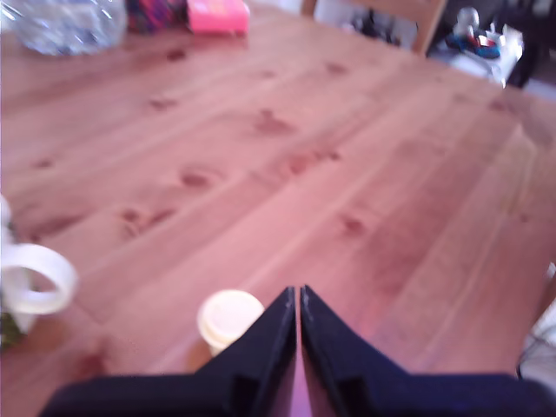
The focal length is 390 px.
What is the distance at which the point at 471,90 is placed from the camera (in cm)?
56.6

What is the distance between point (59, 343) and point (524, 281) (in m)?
0.338

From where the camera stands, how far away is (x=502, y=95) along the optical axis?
22.07 inches

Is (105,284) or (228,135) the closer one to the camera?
(105,284)

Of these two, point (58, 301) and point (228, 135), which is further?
point (228, 135)

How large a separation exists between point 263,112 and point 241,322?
0.308m

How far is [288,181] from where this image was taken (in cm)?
37.8

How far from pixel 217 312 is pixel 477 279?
210mm

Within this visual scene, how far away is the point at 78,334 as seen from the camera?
0.810ft

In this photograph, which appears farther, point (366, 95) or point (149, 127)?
point (366, 95)

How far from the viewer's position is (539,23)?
1786 mm

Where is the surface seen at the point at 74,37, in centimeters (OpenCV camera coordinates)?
(-27.2, -23.0, 51.9)

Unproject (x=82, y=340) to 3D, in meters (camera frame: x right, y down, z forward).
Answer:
(-0.123, 0.080, 0.244)

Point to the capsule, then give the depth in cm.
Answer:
[229,319], 21.9 cm

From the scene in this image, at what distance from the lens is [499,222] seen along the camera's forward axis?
0.362 meters

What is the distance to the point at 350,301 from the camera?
0.284m

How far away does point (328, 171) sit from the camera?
1.296 feet

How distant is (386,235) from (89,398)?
30.4 centimetres
